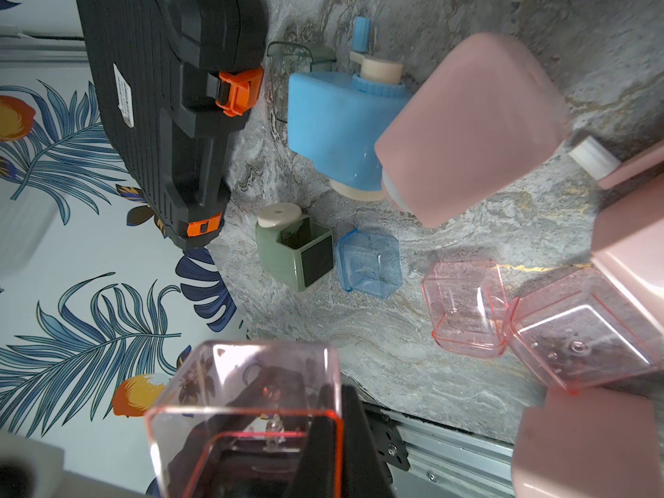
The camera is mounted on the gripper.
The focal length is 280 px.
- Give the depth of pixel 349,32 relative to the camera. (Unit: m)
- 0.209 m
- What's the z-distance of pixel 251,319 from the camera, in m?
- 0.582 m
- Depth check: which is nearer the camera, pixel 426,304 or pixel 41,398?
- Pixel 426,304
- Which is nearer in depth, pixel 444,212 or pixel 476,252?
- Pixel 444,212
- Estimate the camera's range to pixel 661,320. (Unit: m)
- 0.108 m
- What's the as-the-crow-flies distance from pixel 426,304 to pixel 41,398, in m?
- 0.629 m
